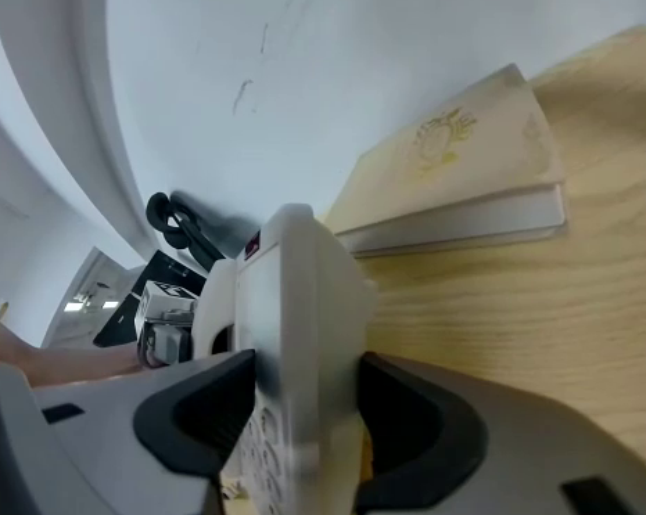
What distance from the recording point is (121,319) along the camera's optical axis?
3.674 feet

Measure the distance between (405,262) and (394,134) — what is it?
0.539ft

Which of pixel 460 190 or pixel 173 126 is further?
pixel 173 126

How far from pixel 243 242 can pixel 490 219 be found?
804mm

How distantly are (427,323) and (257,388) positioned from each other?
117 millimetres

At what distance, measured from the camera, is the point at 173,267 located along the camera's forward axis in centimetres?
142.8

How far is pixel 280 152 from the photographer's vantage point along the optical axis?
1.146 ft

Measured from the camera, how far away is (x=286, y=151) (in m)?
0.34

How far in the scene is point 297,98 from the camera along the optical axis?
0.25 metres

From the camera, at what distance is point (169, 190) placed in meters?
0.63

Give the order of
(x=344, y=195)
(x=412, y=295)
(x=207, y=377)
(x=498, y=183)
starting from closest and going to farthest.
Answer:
(x=207, y=377) < (x=498, y=183) < (x=412, y=295) < (x=344, y=195)

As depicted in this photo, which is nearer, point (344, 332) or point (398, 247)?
point (344, 332)

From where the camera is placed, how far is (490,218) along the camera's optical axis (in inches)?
4.10

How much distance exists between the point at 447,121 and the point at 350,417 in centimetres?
22.1

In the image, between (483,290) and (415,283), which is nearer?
(483,290)

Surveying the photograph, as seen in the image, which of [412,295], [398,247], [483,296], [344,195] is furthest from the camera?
[344,195]

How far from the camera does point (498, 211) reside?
0.10 m

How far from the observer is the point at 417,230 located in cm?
14.6

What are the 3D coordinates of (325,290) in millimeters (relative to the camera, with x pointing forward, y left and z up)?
(89, -1, -14)

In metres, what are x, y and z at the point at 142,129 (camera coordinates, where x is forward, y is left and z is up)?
(0.381, 0.464, 0.335)

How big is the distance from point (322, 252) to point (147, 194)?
106.1 cm

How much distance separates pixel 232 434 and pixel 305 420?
0.108 ft

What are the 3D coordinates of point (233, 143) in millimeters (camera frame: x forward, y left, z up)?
(359, 173, 225)
